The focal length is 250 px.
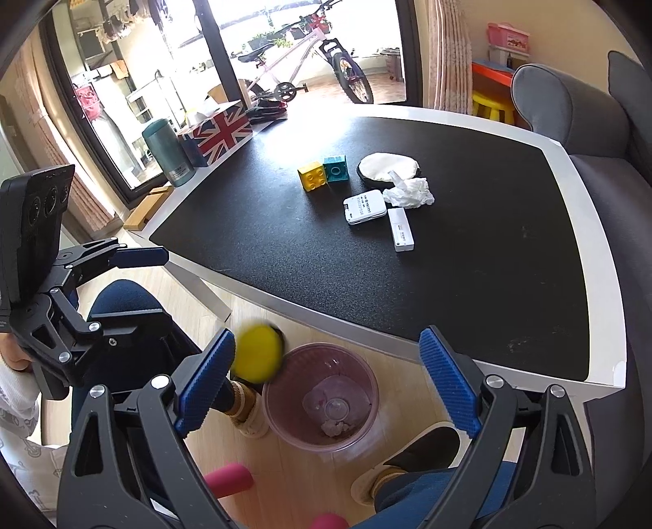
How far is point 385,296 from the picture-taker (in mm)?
221

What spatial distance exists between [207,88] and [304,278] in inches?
125.34

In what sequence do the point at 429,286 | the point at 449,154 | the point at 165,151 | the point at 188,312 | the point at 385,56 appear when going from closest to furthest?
the point at 429,286, the point at 449,154, the point at 165,151, the point at 188,312, the point at 385,56

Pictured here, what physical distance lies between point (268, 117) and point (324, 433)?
809 mm

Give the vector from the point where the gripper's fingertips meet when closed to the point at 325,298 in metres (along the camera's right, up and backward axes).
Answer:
(-0.001, 0.004, -0.104)

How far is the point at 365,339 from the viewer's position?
21.1 centimetres

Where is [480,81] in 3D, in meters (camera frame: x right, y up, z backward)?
(0.912, 1.079, -0.964)

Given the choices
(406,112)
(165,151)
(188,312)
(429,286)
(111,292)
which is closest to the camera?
(429,286)

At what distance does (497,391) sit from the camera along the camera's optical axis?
61 mm

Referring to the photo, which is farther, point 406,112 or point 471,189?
point 406,112

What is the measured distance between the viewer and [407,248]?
24.4cm

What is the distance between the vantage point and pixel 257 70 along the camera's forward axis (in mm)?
1254

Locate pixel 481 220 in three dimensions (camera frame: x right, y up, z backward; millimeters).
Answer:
(182, 51, -250)

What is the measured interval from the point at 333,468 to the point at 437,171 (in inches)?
26.02

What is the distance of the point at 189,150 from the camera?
46.1 cm

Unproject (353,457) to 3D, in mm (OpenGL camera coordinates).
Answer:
(67, -465, -470)

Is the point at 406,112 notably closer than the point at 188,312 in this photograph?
Yes

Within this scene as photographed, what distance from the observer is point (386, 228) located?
0.888 feet

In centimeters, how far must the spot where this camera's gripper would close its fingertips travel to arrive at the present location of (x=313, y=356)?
38.5

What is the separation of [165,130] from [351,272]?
0.467 meters

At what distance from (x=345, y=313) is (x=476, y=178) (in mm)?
267

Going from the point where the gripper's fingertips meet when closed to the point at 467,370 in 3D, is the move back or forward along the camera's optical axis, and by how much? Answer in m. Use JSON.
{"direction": "back", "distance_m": 0.054}

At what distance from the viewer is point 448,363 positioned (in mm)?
82

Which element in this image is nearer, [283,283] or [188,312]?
[283,283]

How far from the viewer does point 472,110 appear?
1034 millimetres

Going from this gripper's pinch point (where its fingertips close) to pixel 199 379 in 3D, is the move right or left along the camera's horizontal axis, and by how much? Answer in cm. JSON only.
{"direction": "left", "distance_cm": 4.6}

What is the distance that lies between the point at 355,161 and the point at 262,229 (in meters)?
0.180
